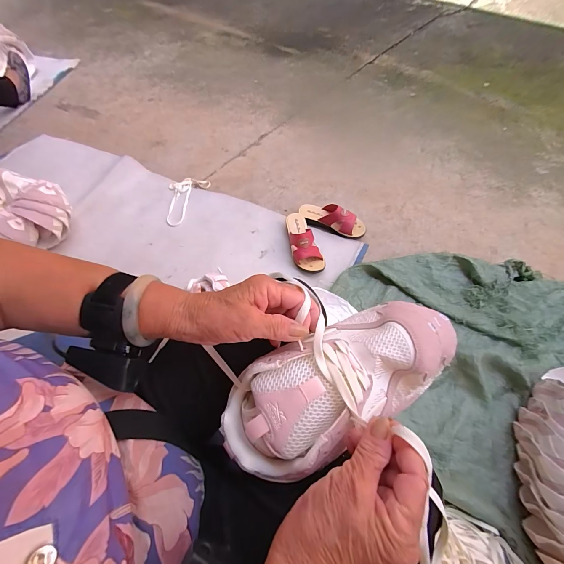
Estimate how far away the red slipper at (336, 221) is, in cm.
98.0
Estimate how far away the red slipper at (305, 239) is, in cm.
93.3
